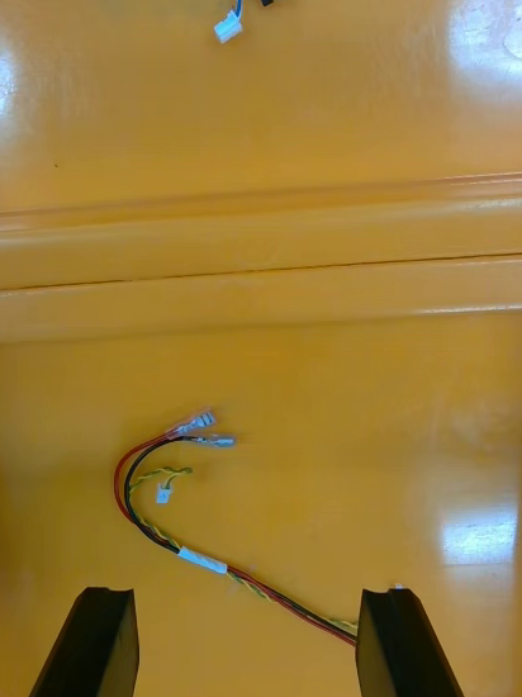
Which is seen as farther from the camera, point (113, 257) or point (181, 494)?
point (181, 494)

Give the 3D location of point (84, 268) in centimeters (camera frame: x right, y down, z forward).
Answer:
(-4.7, -2.1, 13.2)

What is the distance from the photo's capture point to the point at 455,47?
0.571 feet

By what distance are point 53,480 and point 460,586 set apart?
20.1 centimetres

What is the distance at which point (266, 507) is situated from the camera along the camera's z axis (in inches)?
8.94

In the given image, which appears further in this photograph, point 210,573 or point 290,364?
point 210,573

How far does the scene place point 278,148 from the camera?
18.3 centimetres

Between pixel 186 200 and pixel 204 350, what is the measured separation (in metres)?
0.06

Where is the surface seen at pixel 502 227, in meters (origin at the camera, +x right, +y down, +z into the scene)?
(0.061, -0.031, 0.128)

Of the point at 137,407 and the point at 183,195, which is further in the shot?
the point at 137,407

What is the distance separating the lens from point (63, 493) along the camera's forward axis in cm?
22.4

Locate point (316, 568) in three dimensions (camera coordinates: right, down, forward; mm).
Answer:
(26, 106, 237)

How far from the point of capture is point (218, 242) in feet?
0.43

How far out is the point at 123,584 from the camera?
23.9cm

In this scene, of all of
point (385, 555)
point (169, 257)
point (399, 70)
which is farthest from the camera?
point (385, 555)

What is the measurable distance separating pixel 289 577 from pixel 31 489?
0.13m

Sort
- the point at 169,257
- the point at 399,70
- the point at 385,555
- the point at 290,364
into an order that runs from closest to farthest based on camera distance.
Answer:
1. the point at 169,257
2. the point at 399,70
3. the point at 290,364
4. the point at 385,555

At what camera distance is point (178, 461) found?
220 mm

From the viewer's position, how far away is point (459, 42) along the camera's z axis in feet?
0.57

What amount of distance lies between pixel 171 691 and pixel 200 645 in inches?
1.46

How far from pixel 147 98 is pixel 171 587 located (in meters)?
0.21

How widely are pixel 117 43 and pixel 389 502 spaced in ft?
0.70

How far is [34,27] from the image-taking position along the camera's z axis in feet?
0.56
